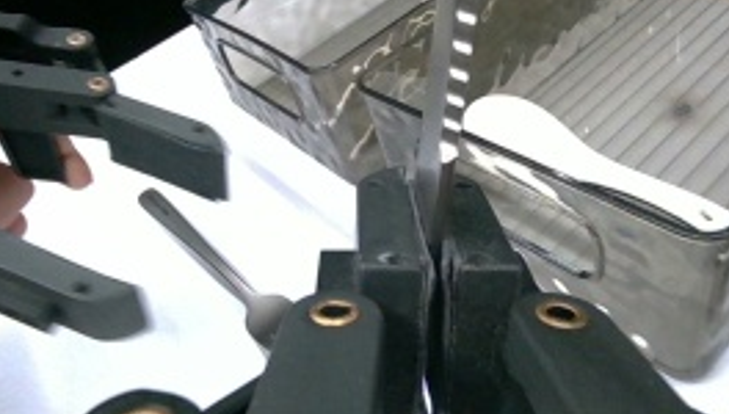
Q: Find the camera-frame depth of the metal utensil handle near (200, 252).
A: 31.9 centimetres
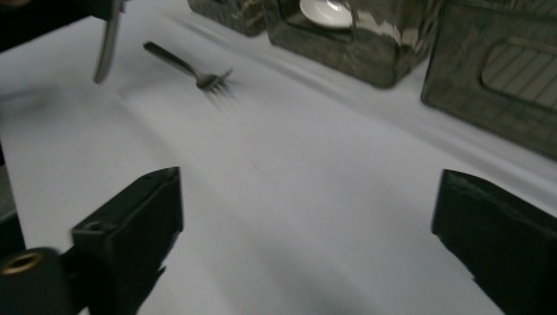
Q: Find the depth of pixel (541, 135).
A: 16.3 centimetres
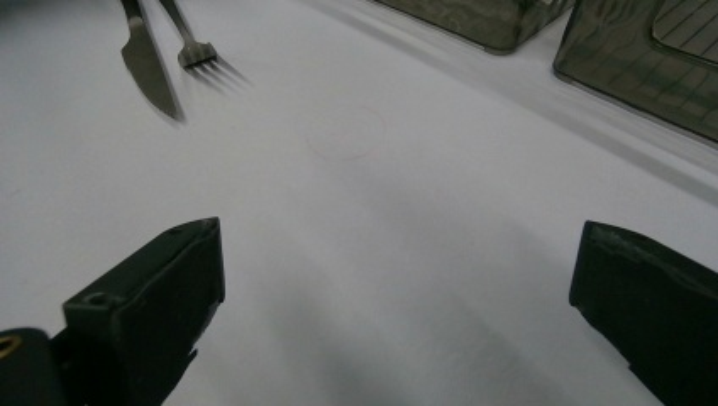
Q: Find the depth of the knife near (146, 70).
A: 23.1 centimetres
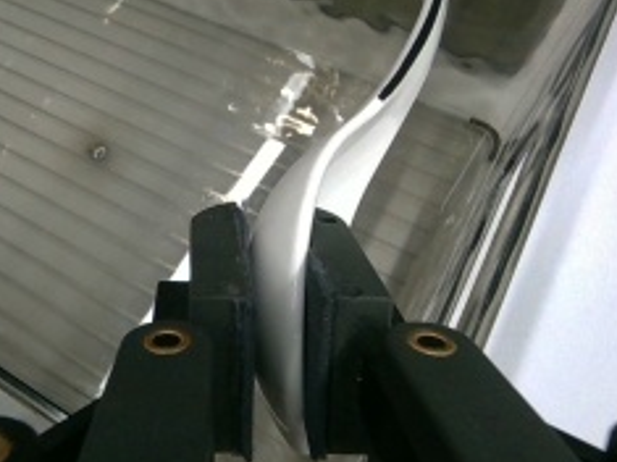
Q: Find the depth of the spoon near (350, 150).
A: 12.2 centimetres
